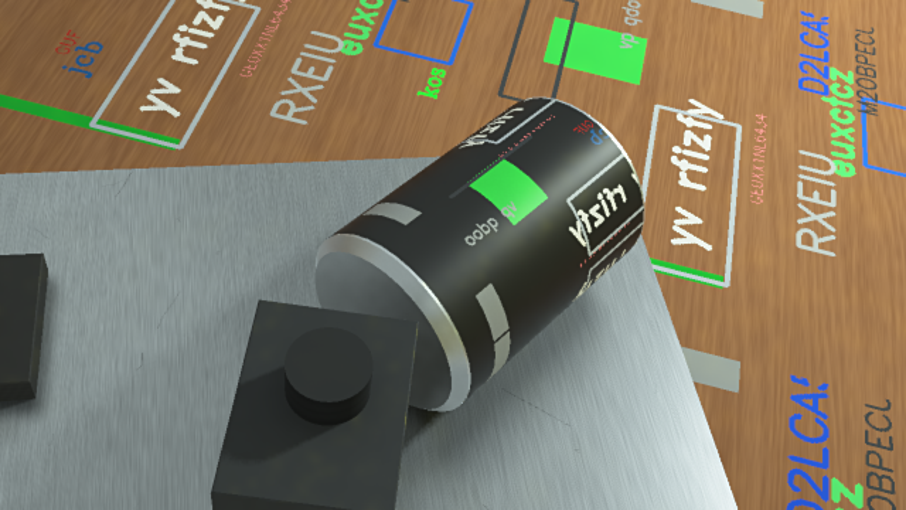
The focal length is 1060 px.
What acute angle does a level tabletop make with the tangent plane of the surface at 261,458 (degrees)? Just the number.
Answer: 0
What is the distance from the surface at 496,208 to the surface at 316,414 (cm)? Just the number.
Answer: 10.0
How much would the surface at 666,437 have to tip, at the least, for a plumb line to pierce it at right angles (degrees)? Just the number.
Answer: 0
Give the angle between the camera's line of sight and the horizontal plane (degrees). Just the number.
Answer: 51
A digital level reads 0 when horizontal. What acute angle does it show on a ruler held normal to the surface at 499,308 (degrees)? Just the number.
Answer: 36
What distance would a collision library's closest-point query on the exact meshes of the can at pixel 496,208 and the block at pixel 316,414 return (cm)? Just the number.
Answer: 0.5
